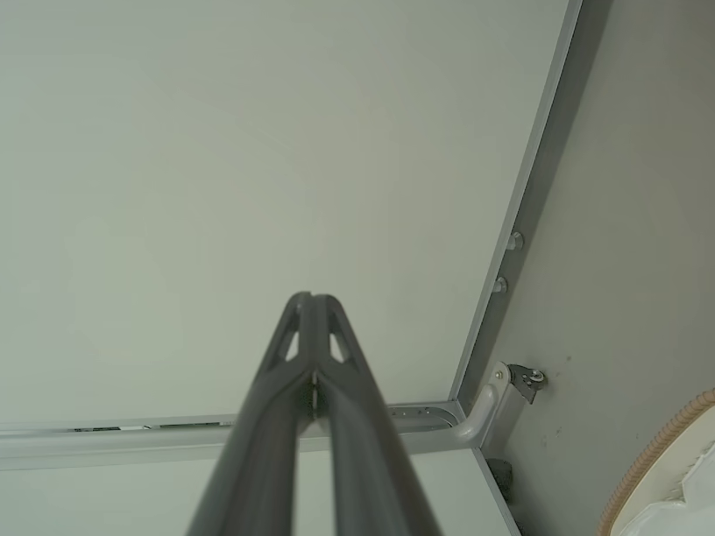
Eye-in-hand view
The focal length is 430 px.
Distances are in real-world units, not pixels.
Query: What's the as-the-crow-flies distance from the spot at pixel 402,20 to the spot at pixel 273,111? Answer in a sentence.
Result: The spot at pixel 273,111 lies at a distance from the spot at pixel 402,20 of about 20.5 cm.
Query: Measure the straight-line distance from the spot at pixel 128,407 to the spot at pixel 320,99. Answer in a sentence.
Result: Going straight from the spot at pixel 128,407 to the spot at pixel 320,99 covers 69.2 cm.
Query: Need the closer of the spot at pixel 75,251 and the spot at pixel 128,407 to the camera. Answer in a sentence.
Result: Comparing the spot at pixel 75,251 and the spot at pixel 128,407, the smaller distance from the camera belongs to the spot at pixel 75,251.
